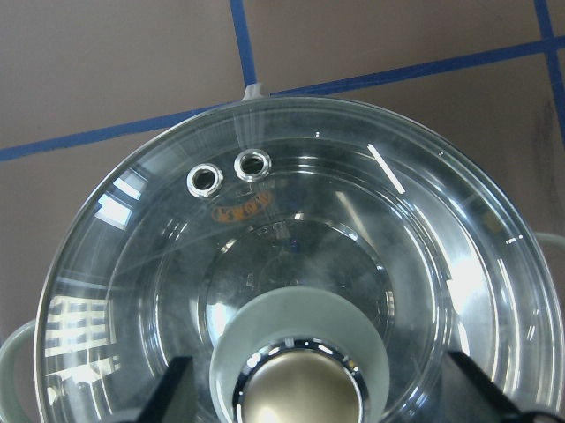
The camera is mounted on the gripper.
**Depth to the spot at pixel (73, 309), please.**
The camera is 0.189 meters from the spot at pixel (73, 309).

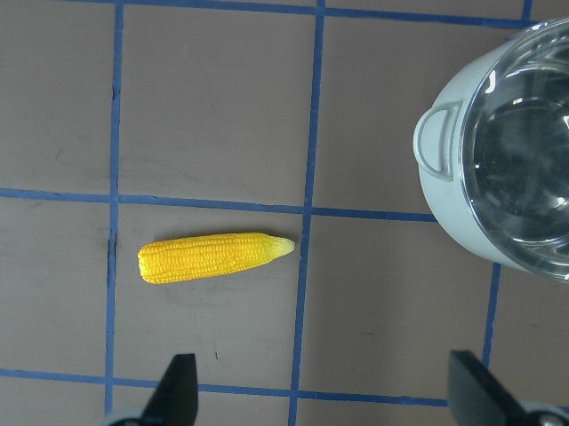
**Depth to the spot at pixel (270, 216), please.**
The camera is 0.510 meters from the spot at pixel (270, 216).

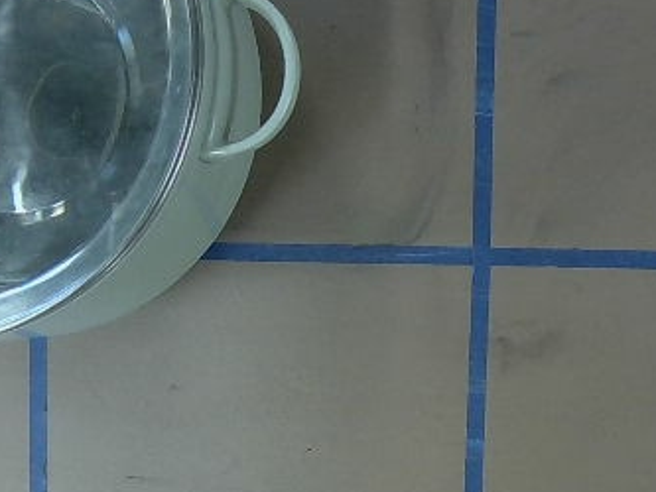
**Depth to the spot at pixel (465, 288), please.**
The camera is 0.489 meters from the spot at pixel (465, 288).

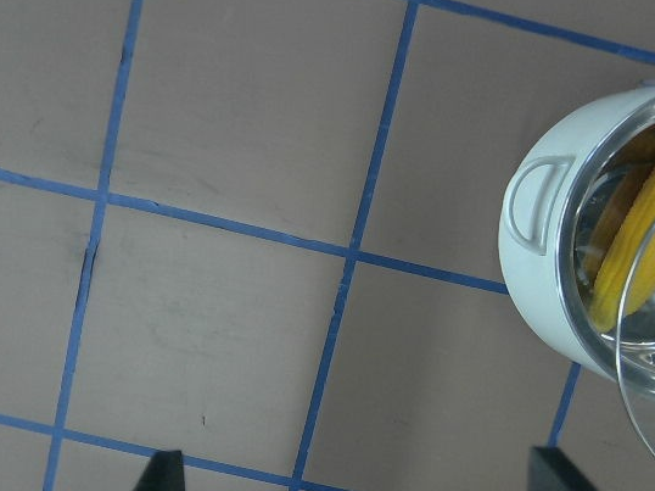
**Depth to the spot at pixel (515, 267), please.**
The camera is 0.474 meters from the spot at pixel (515, 267).

